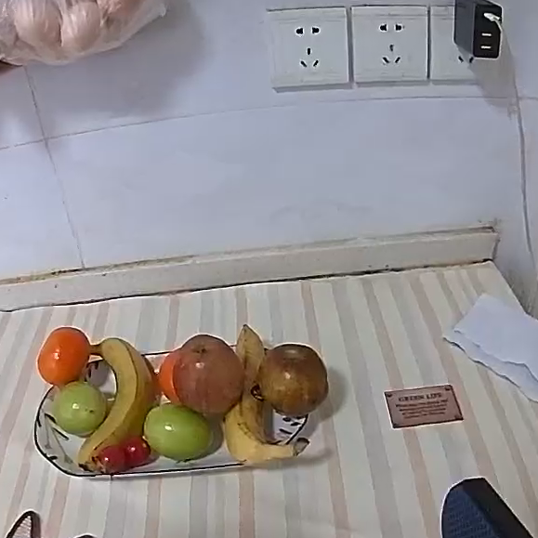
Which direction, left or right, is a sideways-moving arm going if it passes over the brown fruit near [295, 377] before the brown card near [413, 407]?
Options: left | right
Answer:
right
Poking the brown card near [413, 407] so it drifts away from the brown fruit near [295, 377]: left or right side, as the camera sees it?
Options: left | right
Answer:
left
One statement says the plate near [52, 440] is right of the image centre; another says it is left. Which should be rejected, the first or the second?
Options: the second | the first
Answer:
the first
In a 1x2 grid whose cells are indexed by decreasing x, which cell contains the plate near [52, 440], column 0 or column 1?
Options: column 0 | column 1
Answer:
column 1
